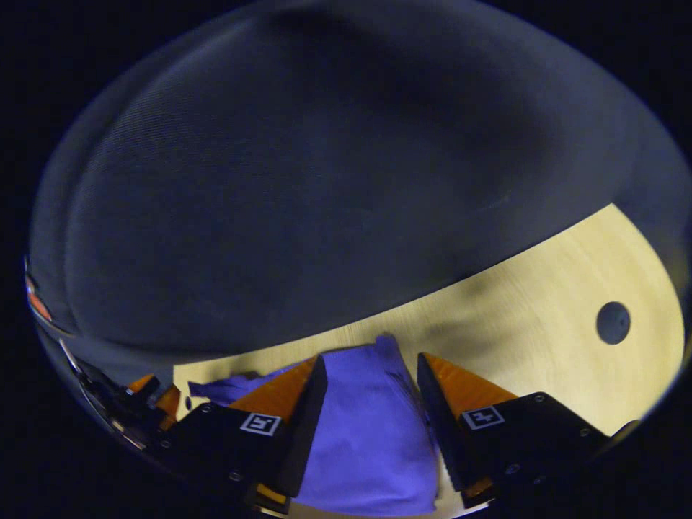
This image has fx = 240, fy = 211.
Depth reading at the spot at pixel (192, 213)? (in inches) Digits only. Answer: 3.2
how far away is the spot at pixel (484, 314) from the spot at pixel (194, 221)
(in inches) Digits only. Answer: 10.2
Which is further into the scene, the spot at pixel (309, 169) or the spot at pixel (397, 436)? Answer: spot at pixel (397, 436)
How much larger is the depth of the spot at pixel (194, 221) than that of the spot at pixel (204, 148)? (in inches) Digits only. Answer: 1.1
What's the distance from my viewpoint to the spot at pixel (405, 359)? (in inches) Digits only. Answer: 8.8
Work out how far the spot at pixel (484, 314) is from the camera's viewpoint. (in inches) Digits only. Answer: 8.1
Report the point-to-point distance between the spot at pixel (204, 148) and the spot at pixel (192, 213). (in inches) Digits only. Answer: 1.4
